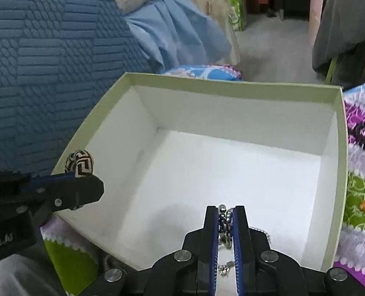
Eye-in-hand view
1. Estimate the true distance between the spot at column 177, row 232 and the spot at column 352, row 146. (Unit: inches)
Straight line: 9 inches.
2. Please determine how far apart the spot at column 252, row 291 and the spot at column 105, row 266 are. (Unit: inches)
It comes to 7 inches.
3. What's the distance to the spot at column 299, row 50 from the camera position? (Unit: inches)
Close to 40 inches.
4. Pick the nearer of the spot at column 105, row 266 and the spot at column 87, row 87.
The spot at column 105, row 266, by the look of it.
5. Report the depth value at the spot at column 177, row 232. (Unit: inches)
It's about 9 inches away.
